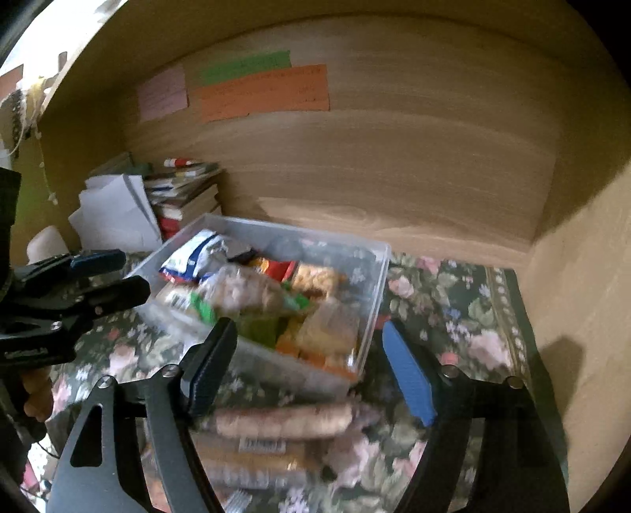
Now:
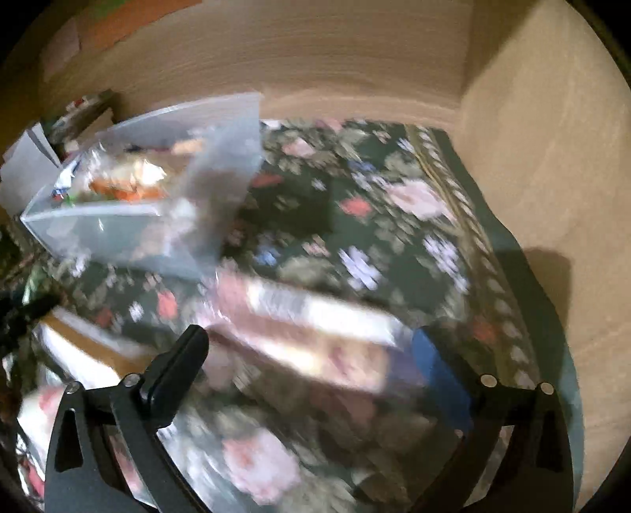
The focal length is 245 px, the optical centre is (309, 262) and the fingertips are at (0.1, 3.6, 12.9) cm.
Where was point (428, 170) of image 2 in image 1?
[498, 317]
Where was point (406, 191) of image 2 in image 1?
[481, 342]
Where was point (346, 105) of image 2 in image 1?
[442, 245]
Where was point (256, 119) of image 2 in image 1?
[382, 264]
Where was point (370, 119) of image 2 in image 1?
[458, 260]
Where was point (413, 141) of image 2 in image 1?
[490, 284]
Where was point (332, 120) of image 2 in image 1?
[431, 262]
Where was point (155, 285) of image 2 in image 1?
[287, 402]
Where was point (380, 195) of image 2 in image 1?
[465, 346]
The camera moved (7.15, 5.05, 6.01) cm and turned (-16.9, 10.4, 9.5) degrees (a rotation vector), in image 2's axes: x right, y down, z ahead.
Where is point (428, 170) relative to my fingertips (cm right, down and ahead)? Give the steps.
Match in image 1: (498, 317)
Lens distortion: too large to triangulate
Estimated depth ≈ 21.3 cm
Right of the camera ≈ 12.0 cm
Down from the camera ≈ -9.3 cm
Offset = (right, down, depth) - fingertips = (12.0, -9.3, 21.3) - (0.1, 3.6, 12.9) = (11.9, -12.9, 8.4) cm
Would closing now pinch that exact spot? no
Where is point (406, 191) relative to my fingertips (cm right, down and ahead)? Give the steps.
Match in image 1: (481, 342)
Lens distortion: too large to triangulate
Estimated depth ≈ 19.0 cm
Right of the camera ≈ 8.2 cm
Down from the camera ≈ -6.0 cm
Offset = (right, down, depth) - fingertips = (8.2, -6.0, 19.0) - (0.1, 3.6, 12.9) = (8.1, -9.6, 6.1) cm
Would closing now pinch that exact spot? no
